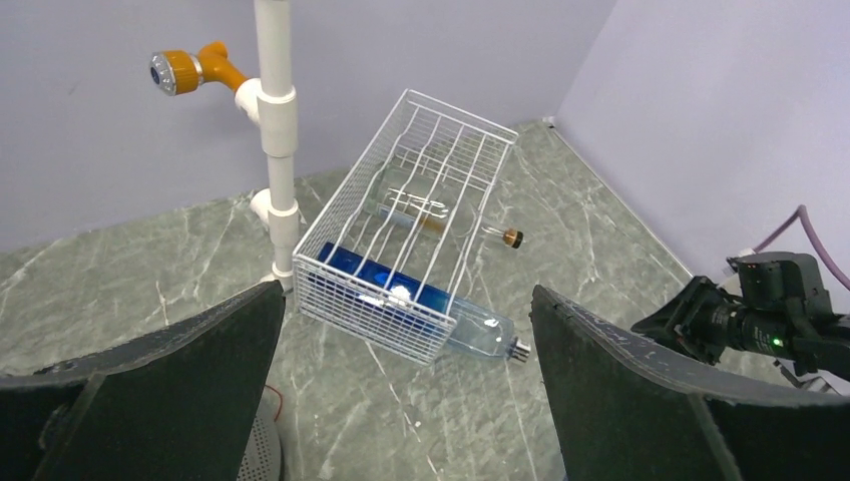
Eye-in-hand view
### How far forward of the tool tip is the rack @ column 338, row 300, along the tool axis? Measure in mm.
About 201 millimeters.

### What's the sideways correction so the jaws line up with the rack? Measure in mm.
Left 101 millimeters.

